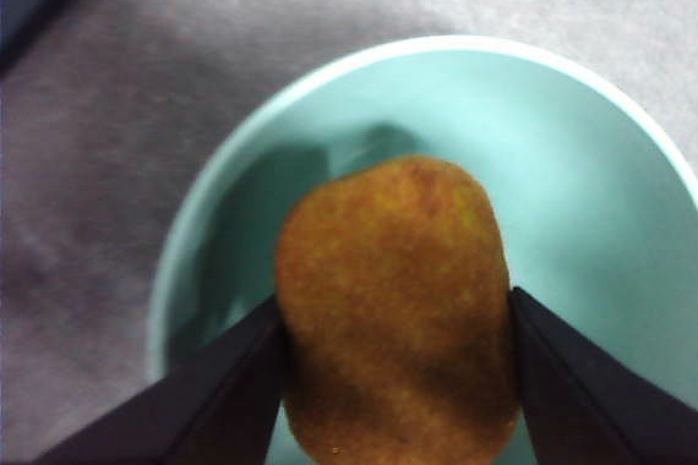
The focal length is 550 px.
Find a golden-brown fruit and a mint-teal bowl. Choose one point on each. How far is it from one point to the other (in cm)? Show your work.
Golden-brown fruit: pixel (393, 275), depth ≈ 10.3 cm
Mint-teal bowl: pixel (610, 233), depth ≈ 14.5 cm
Gap in the image plane ≈ 5.6 cm
Depth gap = 14.5 - 10.3 = 4.2 cm
Distance = √(gap in the image plane² + depth gap²) = √(5.6² + 4.2²) = 7.0 cm
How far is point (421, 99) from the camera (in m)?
0.15
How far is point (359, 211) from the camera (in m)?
0.11
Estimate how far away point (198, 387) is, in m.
0.08
